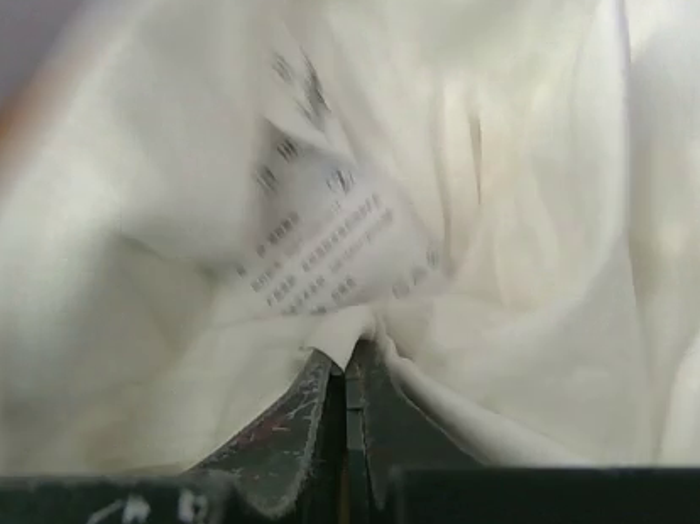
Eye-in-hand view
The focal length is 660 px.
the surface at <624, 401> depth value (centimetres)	17.2
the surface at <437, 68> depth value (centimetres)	21.2
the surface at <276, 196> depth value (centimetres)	18.9
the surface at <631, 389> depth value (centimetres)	17.3
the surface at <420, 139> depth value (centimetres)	20.8
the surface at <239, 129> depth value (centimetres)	18.5
